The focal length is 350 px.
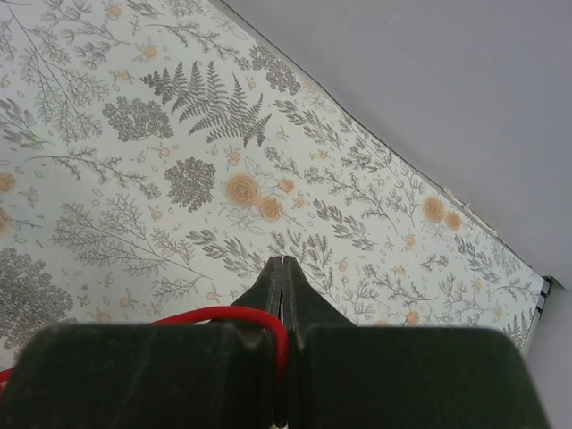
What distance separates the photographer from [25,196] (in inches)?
13.46

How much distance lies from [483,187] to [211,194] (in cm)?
38.6

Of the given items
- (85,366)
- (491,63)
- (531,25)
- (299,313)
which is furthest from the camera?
(491,63)

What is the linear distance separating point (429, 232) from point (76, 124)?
1.548 feet

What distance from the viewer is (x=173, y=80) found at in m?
0.412

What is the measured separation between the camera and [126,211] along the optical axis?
0.373m

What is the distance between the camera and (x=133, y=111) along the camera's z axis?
39.1 centimetres

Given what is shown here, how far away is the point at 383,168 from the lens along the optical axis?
502 millimetres

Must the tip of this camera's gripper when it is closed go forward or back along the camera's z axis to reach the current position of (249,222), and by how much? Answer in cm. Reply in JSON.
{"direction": "forward", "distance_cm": 27.0}

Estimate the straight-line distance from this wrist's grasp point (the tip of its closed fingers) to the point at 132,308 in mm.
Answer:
275

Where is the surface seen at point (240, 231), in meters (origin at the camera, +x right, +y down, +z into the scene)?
(-0.054, 0.016, 0.414)

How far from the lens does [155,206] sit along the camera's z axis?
0.384 meters

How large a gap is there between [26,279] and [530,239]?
669 millimetres

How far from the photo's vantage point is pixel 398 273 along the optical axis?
1.589 ft

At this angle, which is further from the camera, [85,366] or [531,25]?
[531,25]

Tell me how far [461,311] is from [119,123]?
0.521 m

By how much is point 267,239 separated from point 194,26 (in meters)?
0.279

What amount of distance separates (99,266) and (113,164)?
11.0 cm

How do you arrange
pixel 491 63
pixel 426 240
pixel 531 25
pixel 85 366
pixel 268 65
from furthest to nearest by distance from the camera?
pixel 426 240 > pixel 268 65 > pixel 491 63 > pixel 531 25 > pixel 85 366

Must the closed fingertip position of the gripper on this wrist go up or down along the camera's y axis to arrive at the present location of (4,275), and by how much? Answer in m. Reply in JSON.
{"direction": "down", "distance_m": 0.035}

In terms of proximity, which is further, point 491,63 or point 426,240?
point 426,240

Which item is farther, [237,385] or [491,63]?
[491,63]

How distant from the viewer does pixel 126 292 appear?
362mm

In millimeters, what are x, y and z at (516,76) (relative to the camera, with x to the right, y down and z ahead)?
(232, -143, 350)

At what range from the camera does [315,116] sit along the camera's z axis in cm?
47.4

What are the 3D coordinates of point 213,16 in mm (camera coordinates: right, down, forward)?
(-93, -256, 442)

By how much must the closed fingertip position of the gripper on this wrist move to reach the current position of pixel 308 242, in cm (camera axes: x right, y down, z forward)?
(3.0, 1.1, 29.4)
